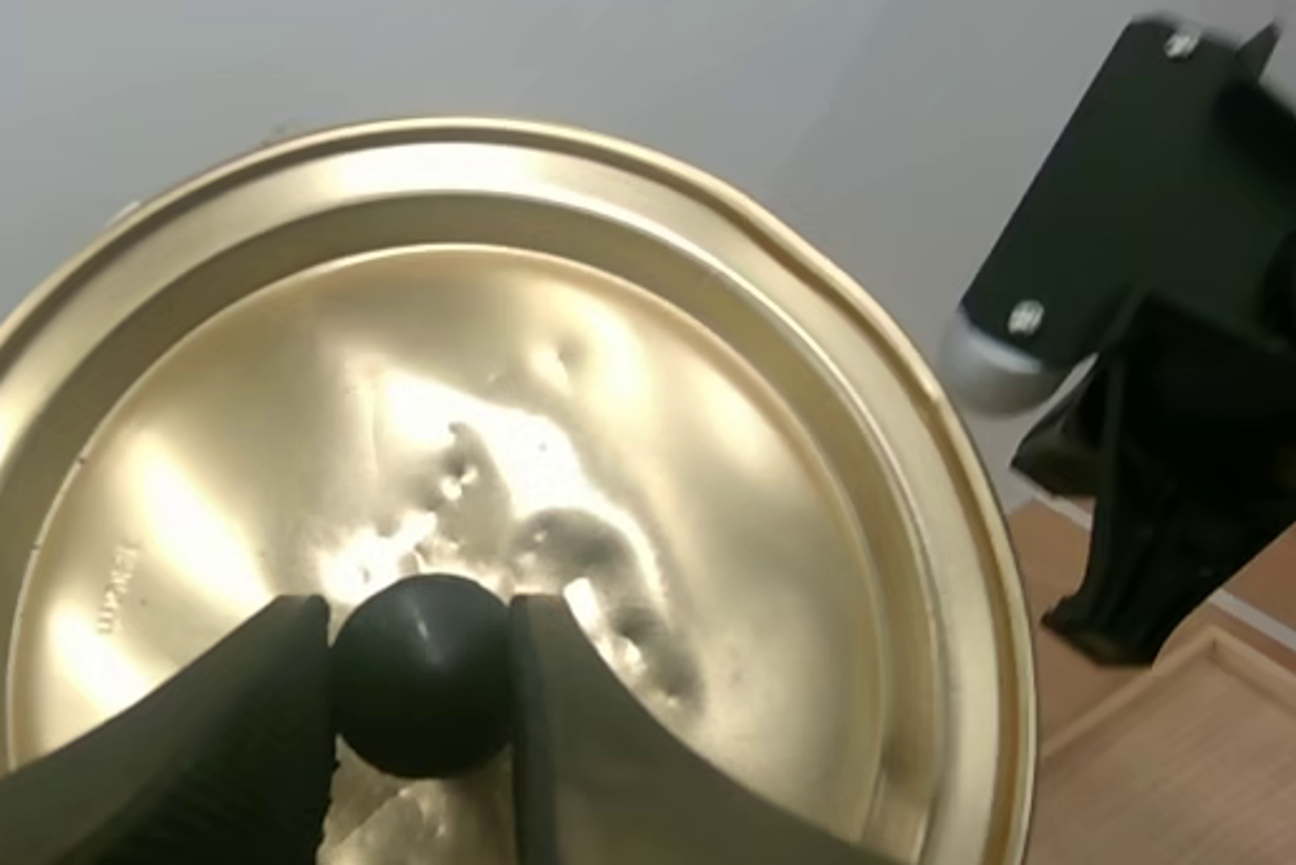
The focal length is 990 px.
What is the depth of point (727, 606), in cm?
14.8
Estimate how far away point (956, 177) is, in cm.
54.1
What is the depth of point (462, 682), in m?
0.120
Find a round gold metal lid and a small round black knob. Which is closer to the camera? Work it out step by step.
Round gold metal lid: pixel (520, 356), depth ≈ 15.9 cm
Small round black knob: pixel (419, 656), depth ≈ 12.0 cm
Comparison: 12.0 < 15.9
Closer to the camera: small round black knob
